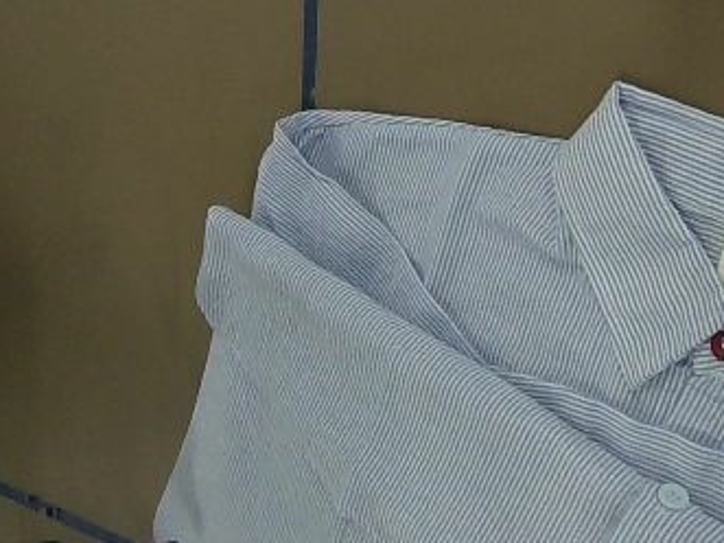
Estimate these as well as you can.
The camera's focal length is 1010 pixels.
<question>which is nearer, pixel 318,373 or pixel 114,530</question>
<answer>Pixel 318,373 is nearer.</answer>
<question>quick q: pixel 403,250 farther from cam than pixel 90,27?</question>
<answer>No</answer>
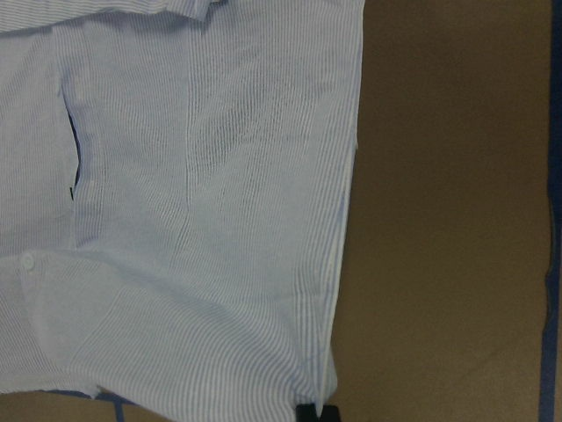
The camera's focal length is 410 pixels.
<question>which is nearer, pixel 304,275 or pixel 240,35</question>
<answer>Pixel 304,275 is nearer.</answer>
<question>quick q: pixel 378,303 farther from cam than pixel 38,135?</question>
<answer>No</answer>
